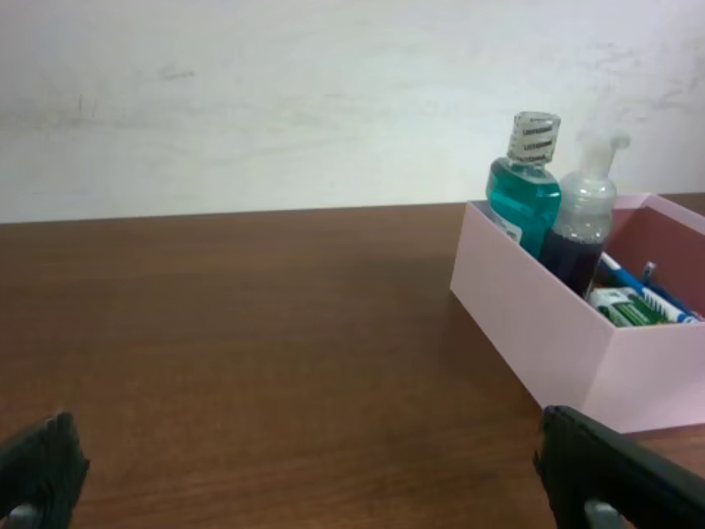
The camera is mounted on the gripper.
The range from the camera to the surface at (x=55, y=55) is 0.486 metres.
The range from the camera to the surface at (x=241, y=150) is 0.581 metres.
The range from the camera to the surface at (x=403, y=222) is 0.604 metres.
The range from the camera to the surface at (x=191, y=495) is 0.261 metres.
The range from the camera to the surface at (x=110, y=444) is 0.285 metres.
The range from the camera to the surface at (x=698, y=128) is 0.721 metres.
